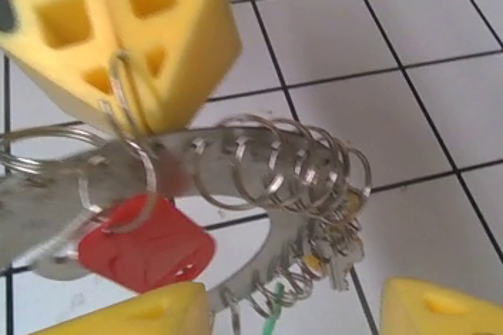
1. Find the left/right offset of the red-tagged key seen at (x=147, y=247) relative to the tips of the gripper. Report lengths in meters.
0.032 meters left.
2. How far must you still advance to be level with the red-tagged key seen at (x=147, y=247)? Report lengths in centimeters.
~2.8 centimeters.
